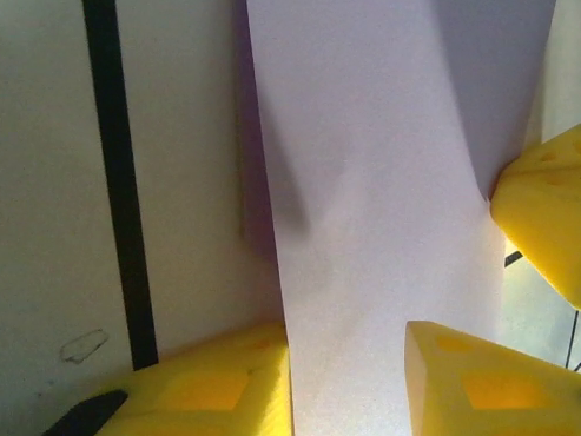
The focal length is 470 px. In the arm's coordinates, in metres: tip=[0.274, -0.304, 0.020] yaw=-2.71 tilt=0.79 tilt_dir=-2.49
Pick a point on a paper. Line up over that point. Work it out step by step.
Paper: at (383, 124)
Going straight down, the gripper lands at: (318, 319)
Gap right in the image ≈ 0.019 m
Gap up in the image ≈ 0.041 m
Image right, in the arm's axes = (cos(yaw), sin(yaw)) = (cos(-2.71), sin(-2.71)) = (-0.908, -0.418)
Image up, in the arm's axes = (-sin(yaw), cos(yaw)) = (0.418, -0.908)
Move = gap right × image right + gap up × image up = 0.019 × (-0.908, -0.418) + 0.041 × (0.418, -0.908) = (0.000, -0.045) m
New position = tip + move = (0.274, -0.304) + (0.000, -0.045) = (0.274, -0.349) m
Distance to move = √(0.000² + (-0.045)²) = 0.045 m
Already lined up (within 0.02 m)? 0.045 ≥ 0.02, so no
